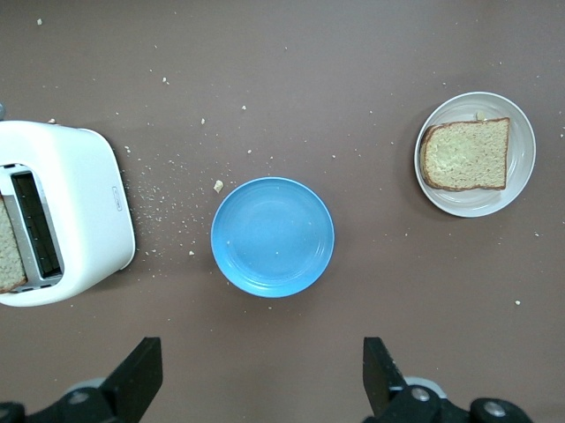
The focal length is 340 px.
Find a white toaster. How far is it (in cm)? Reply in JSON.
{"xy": [62, 189], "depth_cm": 39.8}
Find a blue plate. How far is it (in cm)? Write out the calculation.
Pixel: (274, 237)
Edge pixels: (211, 237), (334, 237)
Size in the image = 334 - 211 = 123 px
Actual size ≈ 19.8 cm
Depth = focal length × actual size / size in the image = 340 × 19.8 / 123 = 54.7 cm
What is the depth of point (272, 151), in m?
0.555
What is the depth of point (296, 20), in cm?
52.8
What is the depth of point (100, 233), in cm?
45.0
